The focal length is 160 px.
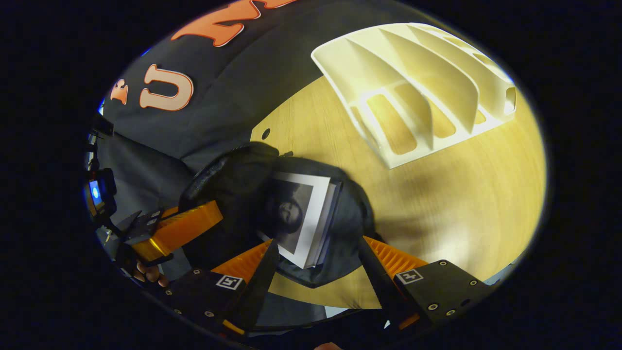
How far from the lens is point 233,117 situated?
57.6cm

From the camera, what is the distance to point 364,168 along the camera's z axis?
0.264m

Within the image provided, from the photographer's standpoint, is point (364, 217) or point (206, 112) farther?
point (206, 112)

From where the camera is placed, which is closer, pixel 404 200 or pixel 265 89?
pixel 404 200

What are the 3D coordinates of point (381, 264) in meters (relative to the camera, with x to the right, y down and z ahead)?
(0.051, 0.071, 0.091)

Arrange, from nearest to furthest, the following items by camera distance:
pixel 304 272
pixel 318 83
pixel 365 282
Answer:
pixel 365 282 < pixel 304 272 < pixel 318 83

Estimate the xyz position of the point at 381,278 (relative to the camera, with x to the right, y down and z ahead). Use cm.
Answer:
(4.7, 7.5, 7.6)

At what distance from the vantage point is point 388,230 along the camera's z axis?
0.671ft

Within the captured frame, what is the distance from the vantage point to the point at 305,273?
24.7cm

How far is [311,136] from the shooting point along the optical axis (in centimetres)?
39.0

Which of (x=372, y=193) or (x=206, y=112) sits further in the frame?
(x=206, y=112)

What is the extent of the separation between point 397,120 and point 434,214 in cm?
19.3

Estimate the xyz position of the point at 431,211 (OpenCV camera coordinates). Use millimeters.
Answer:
(168, 52, 168)

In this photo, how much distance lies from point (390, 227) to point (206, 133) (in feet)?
2.769

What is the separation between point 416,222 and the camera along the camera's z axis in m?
0.179

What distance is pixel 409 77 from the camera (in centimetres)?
22.5

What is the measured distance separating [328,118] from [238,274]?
39.2cm

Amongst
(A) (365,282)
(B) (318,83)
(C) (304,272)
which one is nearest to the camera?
(A) (365,282)

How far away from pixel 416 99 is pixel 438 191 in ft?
0.664

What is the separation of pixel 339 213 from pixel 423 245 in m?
0.144

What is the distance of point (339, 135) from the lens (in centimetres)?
32.5

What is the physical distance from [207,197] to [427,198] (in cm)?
33.8

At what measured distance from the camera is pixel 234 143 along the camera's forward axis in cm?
77.1
